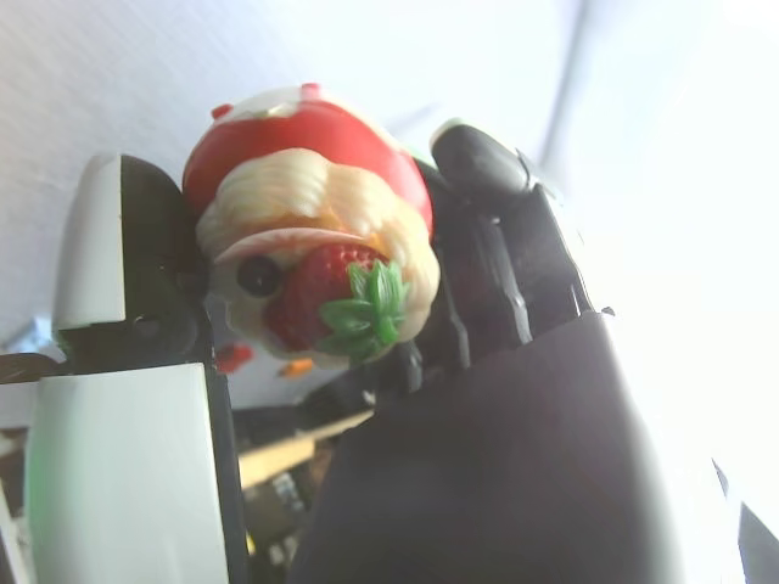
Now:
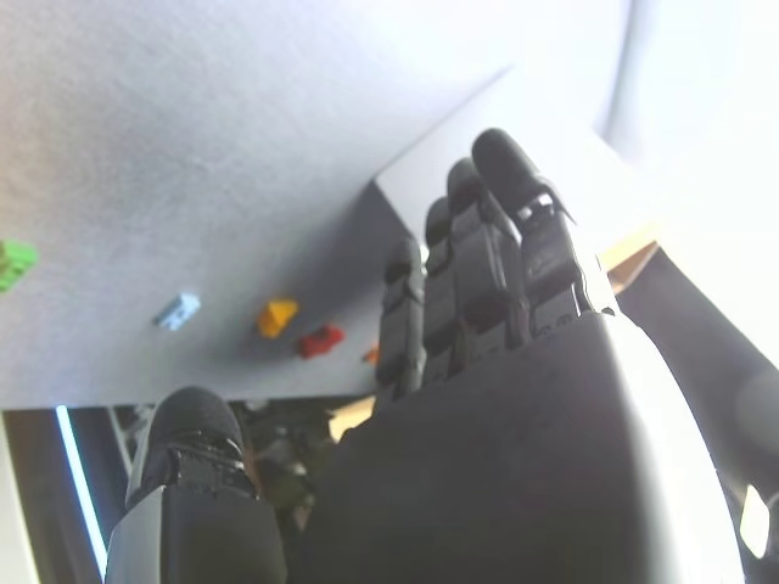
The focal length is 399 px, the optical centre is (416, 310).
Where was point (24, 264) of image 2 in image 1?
out of view
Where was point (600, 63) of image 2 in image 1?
[533, 109]
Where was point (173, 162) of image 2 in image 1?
[10, 179]
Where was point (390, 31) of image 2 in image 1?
[295, 55]
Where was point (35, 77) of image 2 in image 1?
out of view
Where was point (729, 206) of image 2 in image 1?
[643, 261]
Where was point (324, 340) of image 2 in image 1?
[231, 358]
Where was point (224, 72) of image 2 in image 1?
[74, 83]
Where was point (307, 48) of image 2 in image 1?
[187, 64]
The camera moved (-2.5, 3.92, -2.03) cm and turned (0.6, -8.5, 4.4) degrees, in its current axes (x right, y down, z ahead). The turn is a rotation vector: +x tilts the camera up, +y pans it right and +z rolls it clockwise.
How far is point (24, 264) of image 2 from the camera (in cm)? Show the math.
Match in image 1: out of view, so can't triangulate
Depth by eye: about 21.6 cm
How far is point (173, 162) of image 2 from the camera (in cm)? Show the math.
Match in image 1: (10, 179)
Lens distortion: too large to triangulate
Depth by eye: about 22.5 cm
